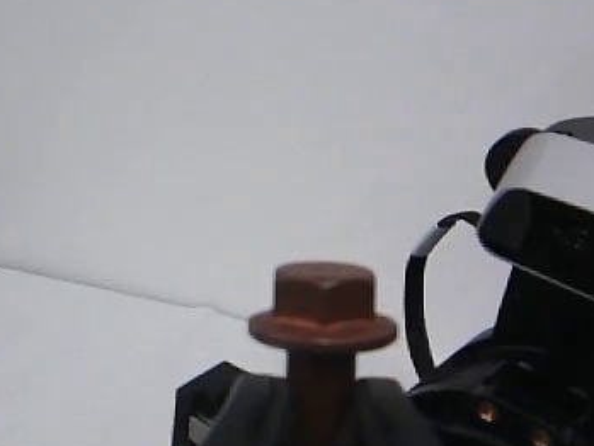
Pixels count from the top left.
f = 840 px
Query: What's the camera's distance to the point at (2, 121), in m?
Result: That's 0.830m.
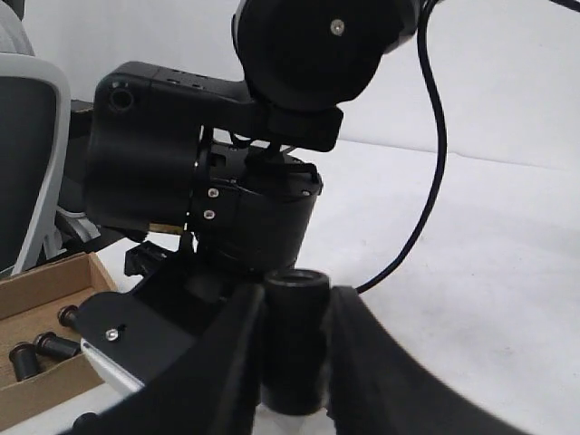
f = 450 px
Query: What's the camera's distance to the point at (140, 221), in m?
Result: That's 0.215m.
